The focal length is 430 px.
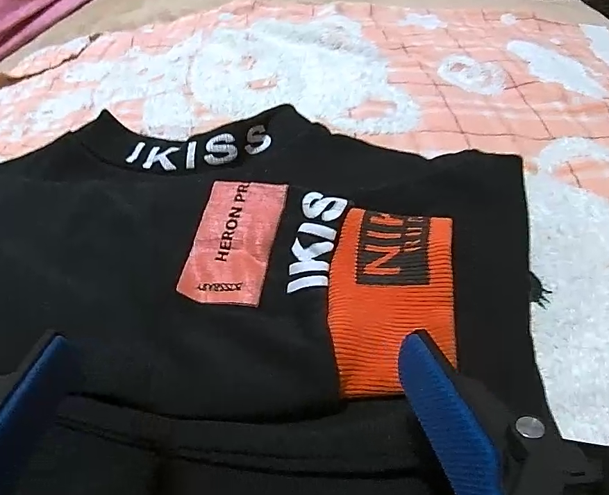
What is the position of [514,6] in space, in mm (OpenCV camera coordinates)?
(344, -357, 529)

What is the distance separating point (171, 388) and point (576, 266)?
0.692 ft

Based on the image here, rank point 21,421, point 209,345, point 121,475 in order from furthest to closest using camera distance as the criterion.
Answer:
point 209,345, point 121,475, point 21,421

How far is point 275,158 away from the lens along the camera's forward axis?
0.817 ft

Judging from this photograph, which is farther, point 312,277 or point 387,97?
point 387,97

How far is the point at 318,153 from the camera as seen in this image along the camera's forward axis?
0.247 meters

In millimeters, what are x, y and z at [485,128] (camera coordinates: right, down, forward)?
(137, -84, 289)

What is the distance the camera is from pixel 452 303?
167 millimetres

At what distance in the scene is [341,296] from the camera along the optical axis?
17.7cm

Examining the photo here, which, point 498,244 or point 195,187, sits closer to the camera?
point 498,244

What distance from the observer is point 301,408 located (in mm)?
148

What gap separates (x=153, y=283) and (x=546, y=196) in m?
0.235

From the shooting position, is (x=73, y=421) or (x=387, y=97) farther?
(x=387, y=97)

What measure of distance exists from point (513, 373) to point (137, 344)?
0.154 meters

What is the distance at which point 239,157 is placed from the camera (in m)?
0.251

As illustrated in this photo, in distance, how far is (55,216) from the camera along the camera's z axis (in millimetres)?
214

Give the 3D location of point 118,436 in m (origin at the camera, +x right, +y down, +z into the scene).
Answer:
(-0.069, 0.075, 0.143)

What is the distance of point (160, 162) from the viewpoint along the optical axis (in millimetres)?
253

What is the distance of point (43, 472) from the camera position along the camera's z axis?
0.129 meters

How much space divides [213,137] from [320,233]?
0.103 metres

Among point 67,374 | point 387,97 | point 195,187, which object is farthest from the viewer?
point 387,97

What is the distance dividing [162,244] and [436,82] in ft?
0.881

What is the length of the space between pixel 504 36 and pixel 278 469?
1.633ft
